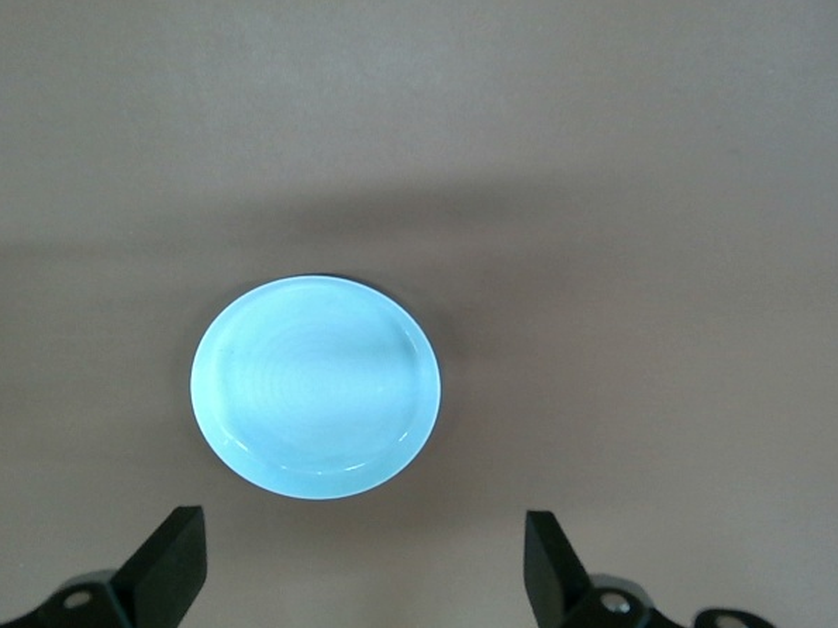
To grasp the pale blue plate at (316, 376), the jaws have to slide left.
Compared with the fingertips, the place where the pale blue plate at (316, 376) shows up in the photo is higher.
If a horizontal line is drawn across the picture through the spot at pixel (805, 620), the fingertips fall above it.
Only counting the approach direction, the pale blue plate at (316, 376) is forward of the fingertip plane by 0.257 meters.
